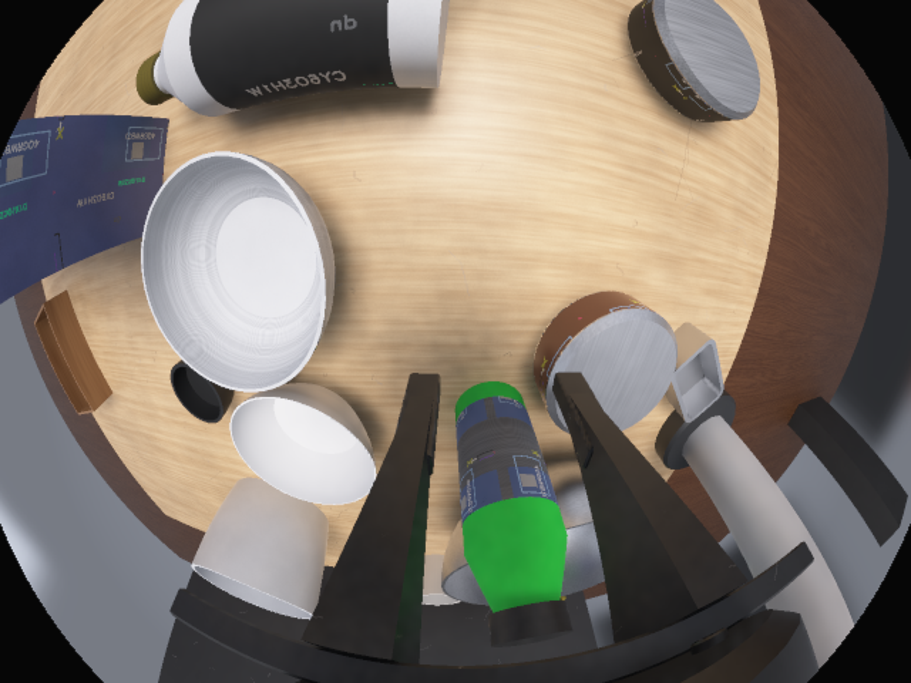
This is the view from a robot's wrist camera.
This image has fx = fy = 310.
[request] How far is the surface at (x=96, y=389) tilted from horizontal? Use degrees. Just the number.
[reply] 90
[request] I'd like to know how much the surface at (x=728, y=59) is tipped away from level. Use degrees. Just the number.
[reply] 0
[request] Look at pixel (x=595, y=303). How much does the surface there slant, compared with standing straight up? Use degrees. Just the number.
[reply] 0
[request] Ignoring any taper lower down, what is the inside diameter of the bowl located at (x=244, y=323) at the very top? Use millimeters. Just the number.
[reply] 106
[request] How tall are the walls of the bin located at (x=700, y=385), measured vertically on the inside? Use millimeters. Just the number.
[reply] 23
